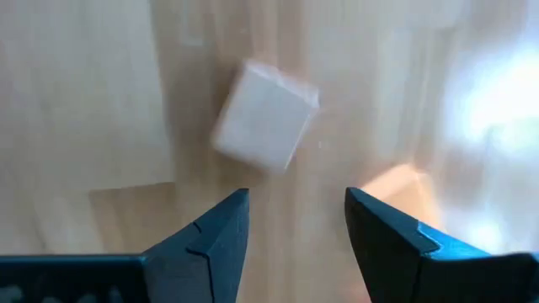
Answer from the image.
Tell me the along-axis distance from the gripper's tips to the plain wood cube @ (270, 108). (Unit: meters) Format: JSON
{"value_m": 0.016}

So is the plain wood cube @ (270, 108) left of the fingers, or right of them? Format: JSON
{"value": "left"}

